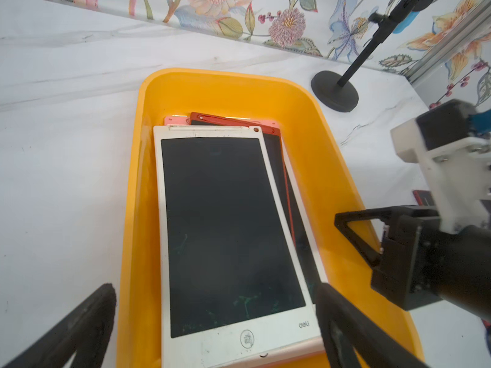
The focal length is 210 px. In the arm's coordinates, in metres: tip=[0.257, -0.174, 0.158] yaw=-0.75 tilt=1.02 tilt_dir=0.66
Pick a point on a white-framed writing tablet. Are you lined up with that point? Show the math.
White-framed writing tablet: pixel (228, 229)
Spot straight below the gripper: (184, 303)
Gap right in the picture ~ 0.043 m
Gap up in the picture ~ 0.069 m
Picture right, in the arm's axes = (cos(yaw), sin(yaw)) = (cos(-0.75), sin(-0.75)) = (0.732, -0.682)
Picture up, in the arm's axes = (-sin(yaw), cos(yaw)) = (0.682, 0.732)
Move = gap right * picture right + gap up * picture up = 0.043 * (0.732, -0.682) + 0.069 * (0.682, 0.732) = (0.079, 0.021) m
Goal = tip + move = (0.257, -0.174) + (0.079, 0.021) = (0.336, -0.153) m
Distance to move = sqrt(0.079**2 + 0.021**2) = 0.082 m
Lined up (within 0.02 m)? 0.082 >= 0.02, so no
